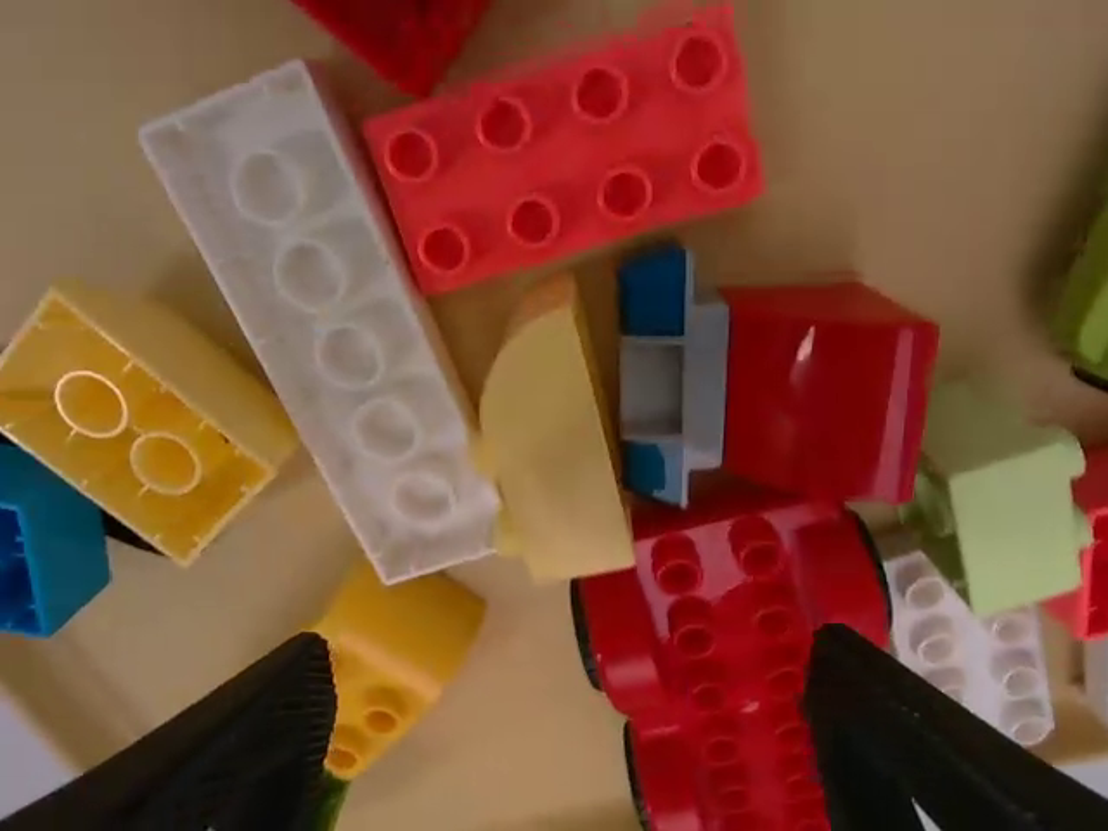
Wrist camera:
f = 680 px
In the real world, the longest dimension of the long white brick @ (321, 312) is about 101 mm.
Looking at the yellow two-stud brick @ (148, 418) and the orange-yellow brick @ (395, 658), the camera sits closer to the yellow two-stud brick.
The distance from the long white brick @ (321, 312) to the red brick @ (563, 154) is 54 mm.
